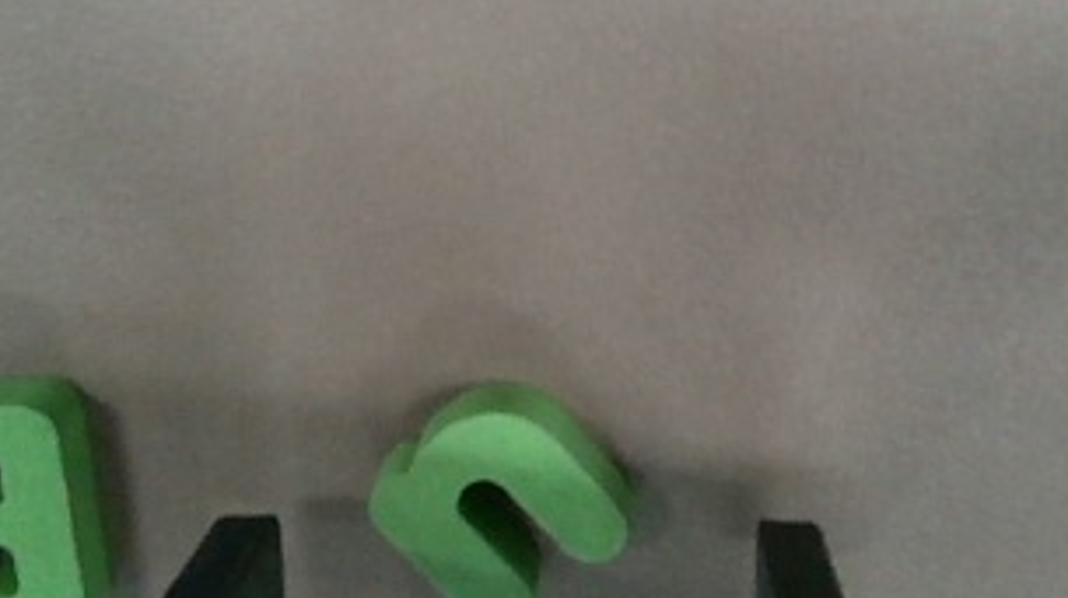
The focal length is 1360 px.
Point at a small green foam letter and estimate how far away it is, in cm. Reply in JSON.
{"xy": [505, 456], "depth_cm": 15.1}
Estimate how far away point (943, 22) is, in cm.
14.6
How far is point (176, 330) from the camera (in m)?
0.159
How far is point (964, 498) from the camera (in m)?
0.158
